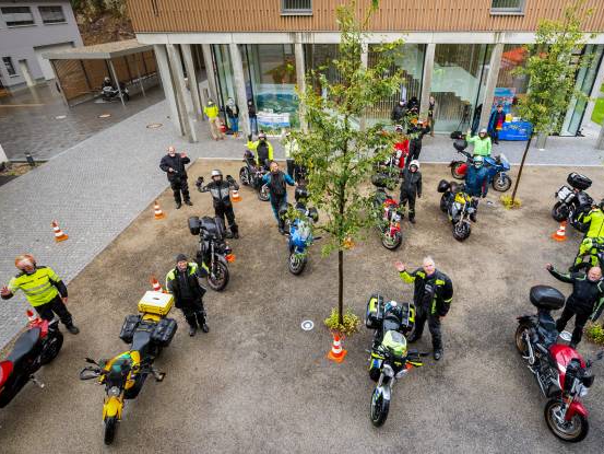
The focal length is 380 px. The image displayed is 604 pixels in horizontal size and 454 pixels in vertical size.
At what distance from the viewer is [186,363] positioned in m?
7.03

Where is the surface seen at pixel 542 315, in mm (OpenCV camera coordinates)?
(4165, 1529, 6317)

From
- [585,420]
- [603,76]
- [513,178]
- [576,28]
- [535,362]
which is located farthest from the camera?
[603,76]

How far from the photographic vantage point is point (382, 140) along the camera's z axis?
5961mm

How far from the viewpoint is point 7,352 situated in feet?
24.6

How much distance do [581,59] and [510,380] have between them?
33.4 feet

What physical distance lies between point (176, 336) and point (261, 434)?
2.78 metres

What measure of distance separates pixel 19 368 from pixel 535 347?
8321 millimetres

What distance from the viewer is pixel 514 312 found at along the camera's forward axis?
7.57 m

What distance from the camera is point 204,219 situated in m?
8.98

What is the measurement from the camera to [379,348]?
5704 mm

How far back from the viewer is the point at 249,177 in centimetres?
1318

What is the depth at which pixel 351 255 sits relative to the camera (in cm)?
960

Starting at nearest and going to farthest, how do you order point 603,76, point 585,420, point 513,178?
point 585,420
point 513,178
point 603,76

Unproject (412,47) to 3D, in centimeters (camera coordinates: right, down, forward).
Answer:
(478, -772, 1613)

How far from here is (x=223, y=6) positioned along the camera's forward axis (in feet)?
47.5

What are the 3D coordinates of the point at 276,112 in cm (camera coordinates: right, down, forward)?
(-117, -557, 1869)

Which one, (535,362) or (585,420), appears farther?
(535,362)

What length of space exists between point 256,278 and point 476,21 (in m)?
12.4

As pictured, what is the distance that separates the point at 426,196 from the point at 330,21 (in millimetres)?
7634

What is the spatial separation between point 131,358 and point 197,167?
33.0 ft

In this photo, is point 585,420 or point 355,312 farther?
point 355,312

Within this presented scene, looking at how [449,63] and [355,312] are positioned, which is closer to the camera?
[355,312]
